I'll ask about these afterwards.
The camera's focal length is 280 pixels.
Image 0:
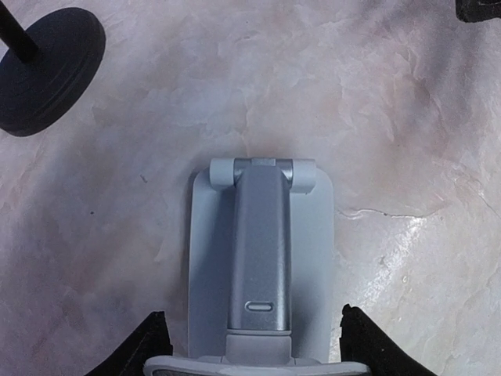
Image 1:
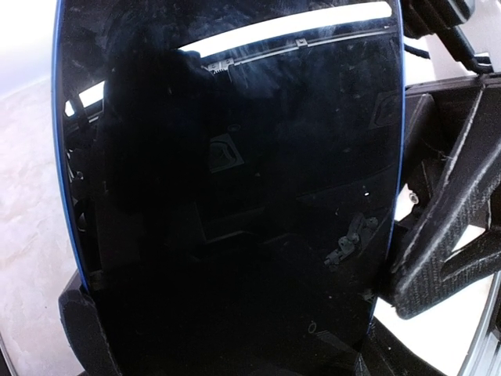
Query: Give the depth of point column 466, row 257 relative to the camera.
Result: 6.8 centimeters
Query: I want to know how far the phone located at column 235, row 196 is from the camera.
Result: 5.2 centimeters
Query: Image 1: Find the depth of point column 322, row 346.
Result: 6.8 centimeters
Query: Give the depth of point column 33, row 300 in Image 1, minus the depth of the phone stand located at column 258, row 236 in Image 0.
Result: 7.8 centimeters
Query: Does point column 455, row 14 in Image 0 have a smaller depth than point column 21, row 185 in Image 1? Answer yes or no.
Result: Yes
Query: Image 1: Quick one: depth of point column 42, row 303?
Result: 17.7 centimeters
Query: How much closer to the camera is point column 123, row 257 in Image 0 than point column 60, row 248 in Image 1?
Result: 7.9 centimeters
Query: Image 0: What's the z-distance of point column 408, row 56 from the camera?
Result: 15.8 centimeters
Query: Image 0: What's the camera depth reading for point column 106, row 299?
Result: 12.8 centimeters
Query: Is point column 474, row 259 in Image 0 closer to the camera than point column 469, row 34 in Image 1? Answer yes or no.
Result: No
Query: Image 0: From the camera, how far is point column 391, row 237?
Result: 13.3 centimeters
